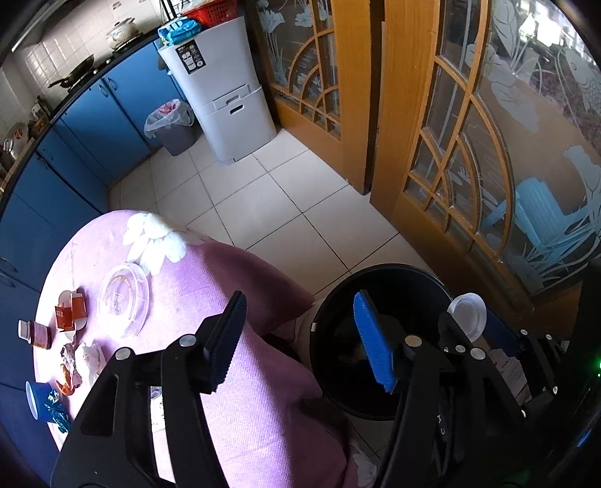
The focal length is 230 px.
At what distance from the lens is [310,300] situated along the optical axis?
2.063 feet

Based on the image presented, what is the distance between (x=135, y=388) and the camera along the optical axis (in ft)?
0.161

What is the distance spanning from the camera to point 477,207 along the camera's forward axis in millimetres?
410

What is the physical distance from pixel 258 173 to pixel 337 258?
0.553 metres

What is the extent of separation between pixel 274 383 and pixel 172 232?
0.578ft

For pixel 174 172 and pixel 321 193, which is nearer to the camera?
pixel 321 193

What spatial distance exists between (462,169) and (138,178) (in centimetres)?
171.3

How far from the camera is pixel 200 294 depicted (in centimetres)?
17.9

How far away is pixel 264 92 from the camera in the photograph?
3.331 feet

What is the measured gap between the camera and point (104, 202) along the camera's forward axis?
1.130 metres

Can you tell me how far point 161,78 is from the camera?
3.133ft

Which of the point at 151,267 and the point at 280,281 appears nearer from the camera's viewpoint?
the point at 151,267

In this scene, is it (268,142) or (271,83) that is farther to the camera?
(268,142)

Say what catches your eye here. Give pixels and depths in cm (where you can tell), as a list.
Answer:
- blue cup (40, 398)
- small bottle (36, 333)
- pink-clothed table (233, 285)
- clear lid (122, 298)
- black trash bin (379, 278): 31.4 cm
- red carton (70, 310)

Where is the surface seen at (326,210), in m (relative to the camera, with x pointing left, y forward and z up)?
(-0.106, 0.900, 0.124)

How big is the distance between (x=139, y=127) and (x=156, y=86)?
0.980 ft

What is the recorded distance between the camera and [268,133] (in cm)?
110.0

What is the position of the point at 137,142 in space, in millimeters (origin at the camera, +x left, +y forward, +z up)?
(1097, 1177, 669)
